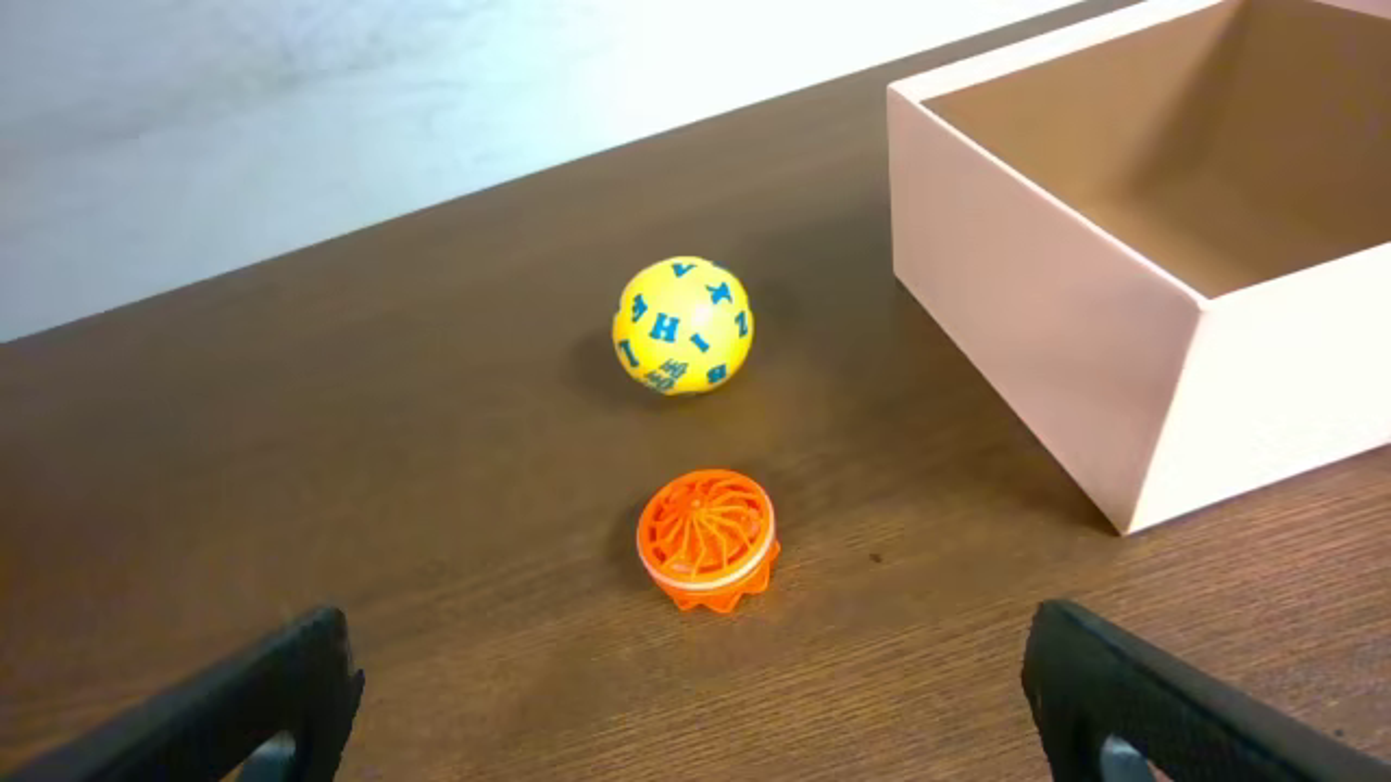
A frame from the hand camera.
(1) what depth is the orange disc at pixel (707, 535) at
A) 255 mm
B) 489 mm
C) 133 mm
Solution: A
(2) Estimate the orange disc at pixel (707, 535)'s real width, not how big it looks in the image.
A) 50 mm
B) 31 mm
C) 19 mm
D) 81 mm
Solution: A
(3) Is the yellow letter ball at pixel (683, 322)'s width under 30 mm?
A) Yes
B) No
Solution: B
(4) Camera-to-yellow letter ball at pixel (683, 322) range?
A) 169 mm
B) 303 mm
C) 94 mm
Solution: B
